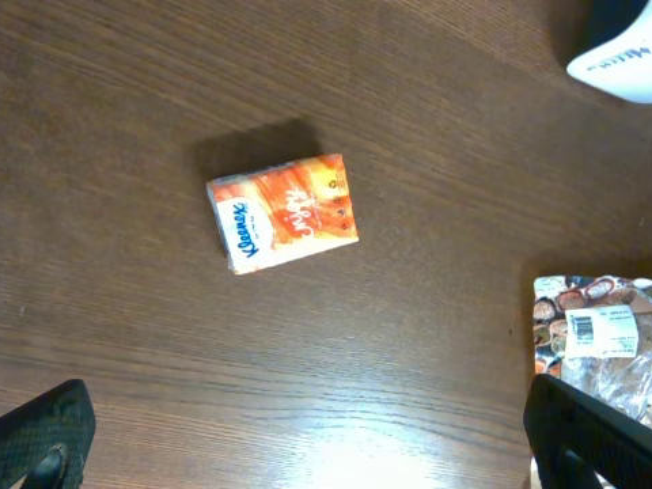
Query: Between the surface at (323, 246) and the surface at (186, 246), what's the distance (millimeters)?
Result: approximately 81 mm
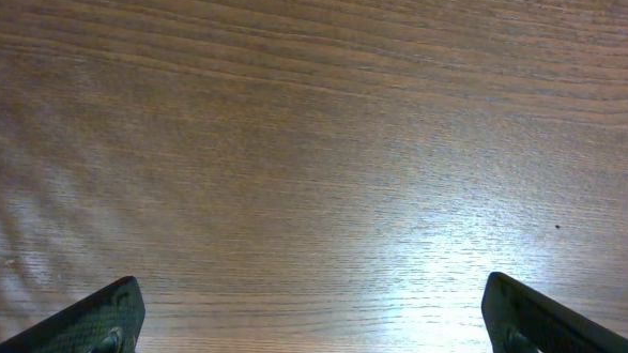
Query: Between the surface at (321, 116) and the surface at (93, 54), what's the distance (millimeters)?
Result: approximately 118 mm
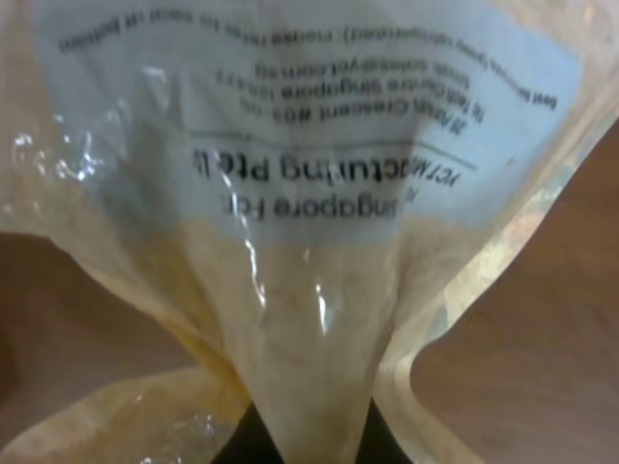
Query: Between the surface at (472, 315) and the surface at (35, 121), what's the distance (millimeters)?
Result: approximately 271 mm
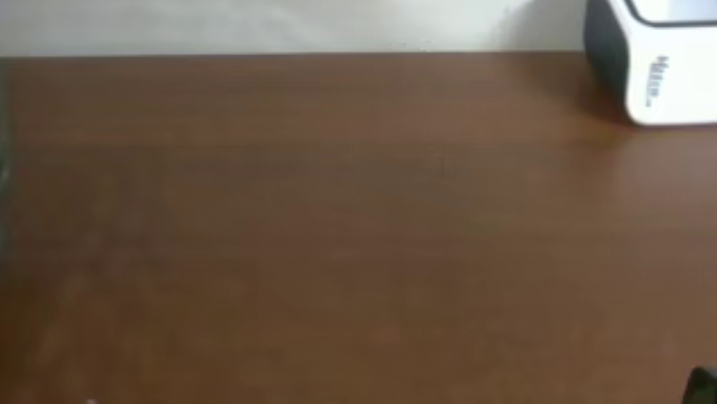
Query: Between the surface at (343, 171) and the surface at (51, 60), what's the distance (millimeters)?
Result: approximately 297 mm
